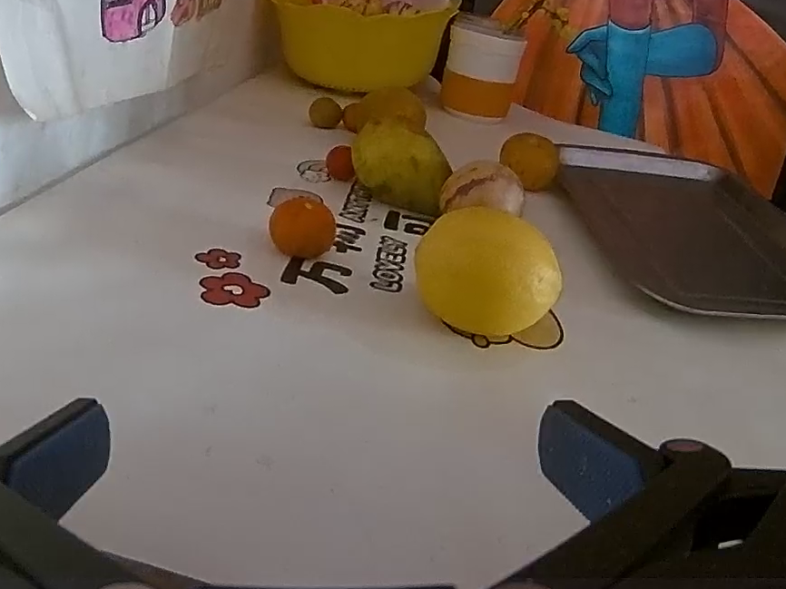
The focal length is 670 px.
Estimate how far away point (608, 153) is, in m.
0.580
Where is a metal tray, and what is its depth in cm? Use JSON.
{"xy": [689, 232], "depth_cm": 45.7}
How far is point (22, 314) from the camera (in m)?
0.244
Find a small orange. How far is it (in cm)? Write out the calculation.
Location: (300, 224)
Opposite edges: (269, 228), (336, 228)
Apparent size = 336 - 269 = 67 px
Actual size ~ 3.4 cm
Depth = focal length * actual size / apparent size = 670 * 3.4 / 67 = 34.0 cm
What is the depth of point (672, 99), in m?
0.978
